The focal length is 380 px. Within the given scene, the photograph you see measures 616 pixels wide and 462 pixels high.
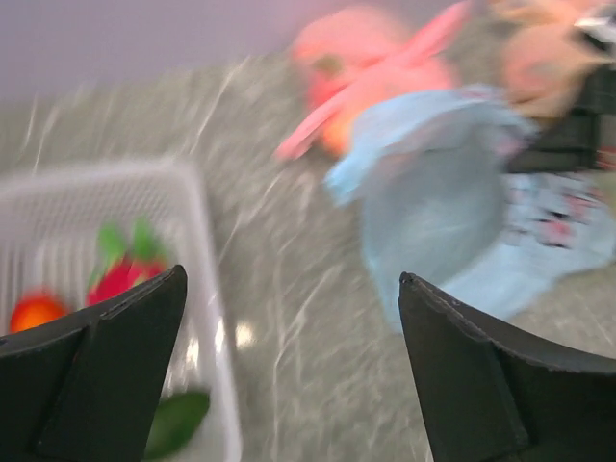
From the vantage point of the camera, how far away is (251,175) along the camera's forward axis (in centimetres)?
55.7

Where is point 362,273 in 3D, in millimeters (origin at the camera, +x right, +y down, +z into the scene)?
(77, 56, 520)

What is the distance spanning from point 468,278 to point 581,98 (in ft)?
0.71

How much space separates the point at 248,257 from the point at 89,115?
0.33m

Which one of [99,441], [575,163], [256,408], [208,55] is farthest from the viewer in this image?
[208,55]

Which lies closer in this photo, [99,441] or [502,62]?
[99,441]

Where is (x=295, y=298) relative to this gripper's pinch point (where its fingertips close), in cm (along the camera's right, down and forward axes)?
(-0.9, 6.9, 35.0)

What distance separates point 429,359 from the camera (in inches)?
4.44

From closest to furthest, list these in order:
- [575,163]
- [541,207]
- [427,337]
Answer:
[427,337] → [575,163] → [541,207]

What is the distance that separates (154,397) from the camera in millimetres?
120

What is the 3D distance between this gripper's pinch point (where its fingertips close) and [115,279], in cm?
31.4

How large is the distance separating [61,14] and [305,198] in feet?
1.29

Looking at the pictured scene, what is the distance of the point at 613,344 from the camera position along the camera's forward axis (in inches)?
20.55

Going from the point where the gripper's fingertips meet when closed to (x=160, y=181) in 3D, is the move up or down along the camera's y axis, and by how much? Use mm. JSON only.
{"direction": "up", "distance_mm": 79}

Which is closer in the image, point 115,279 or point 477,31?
point 115,279

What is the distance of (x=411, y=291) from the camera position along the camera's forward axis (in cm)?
13.4

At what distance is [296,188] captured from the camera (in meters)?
0.56

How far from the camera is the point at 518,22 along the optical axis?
2.180 feet

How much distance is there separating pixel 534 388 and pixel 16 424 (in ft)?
0.29

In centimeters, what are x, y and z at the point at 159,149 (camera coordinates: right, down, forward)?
(-21.8, -12.4, 55.6)

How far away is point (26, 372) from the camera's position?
0.07m

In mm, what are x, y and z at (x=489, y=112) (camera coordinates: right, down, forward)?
(179, -119, 365)

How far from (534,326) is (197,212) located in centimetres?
47.5

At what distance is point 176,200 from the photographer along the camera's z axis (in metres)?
0.47

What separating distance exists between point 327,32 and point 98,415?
1.939 ft

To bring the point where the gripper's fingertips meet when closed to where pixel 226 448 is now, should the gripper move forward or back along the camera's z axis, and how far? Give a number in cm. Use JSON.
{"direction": "forward", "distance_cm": 19.3}

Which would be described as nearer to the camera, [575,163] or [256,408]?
[575,163]
